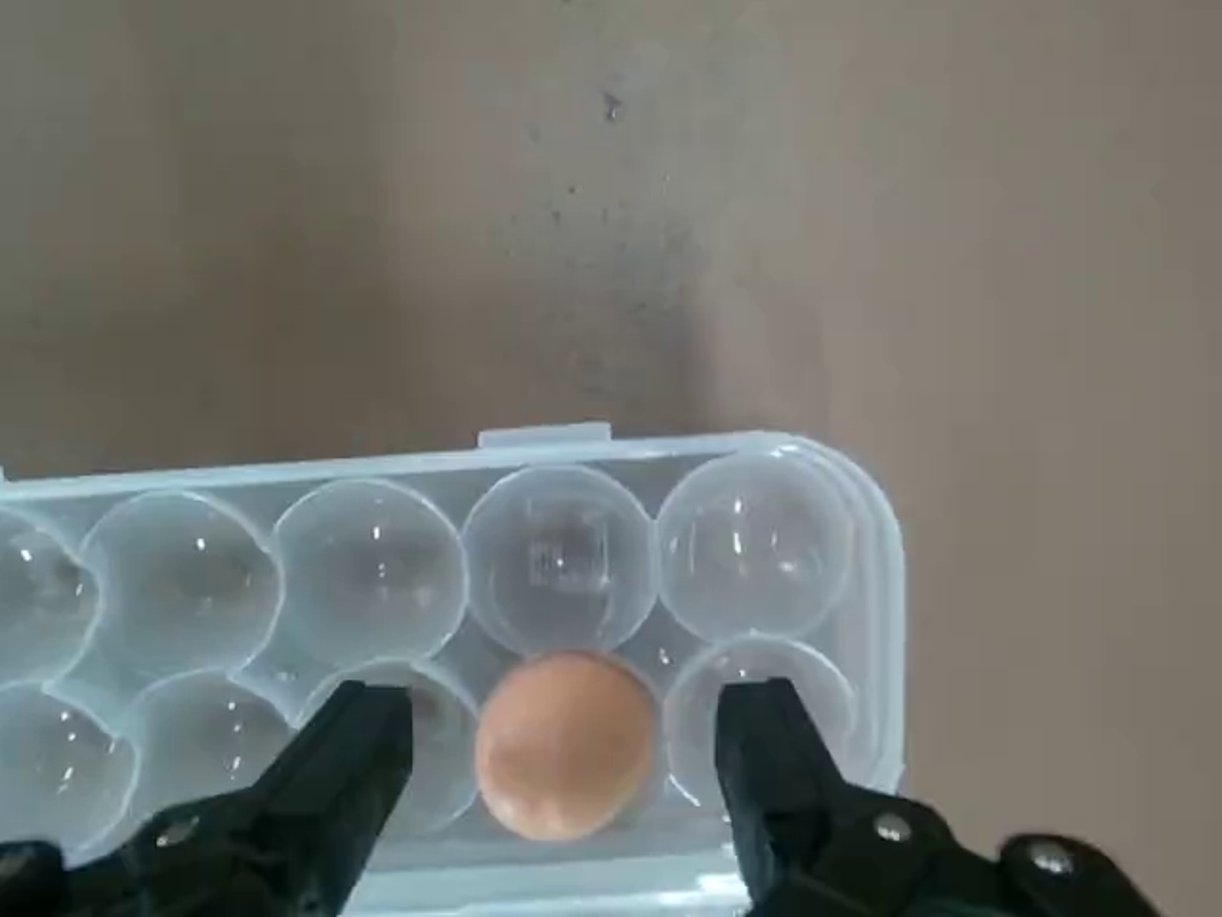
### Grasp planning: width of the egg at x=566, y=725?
4.3 centimeters

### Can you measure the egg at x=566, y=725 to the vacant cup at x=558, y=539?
4.6 centimeters

